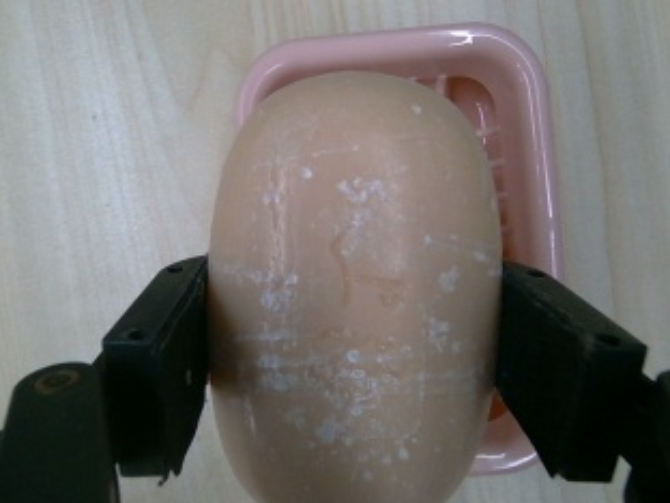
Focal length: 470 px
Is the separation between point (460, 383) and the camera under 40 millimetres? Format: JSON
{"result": false}
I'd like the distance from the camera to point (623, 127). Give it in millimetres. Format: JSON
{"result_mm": 162}
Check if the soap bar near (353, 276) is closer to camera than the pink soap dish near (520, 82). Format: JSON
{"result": true}
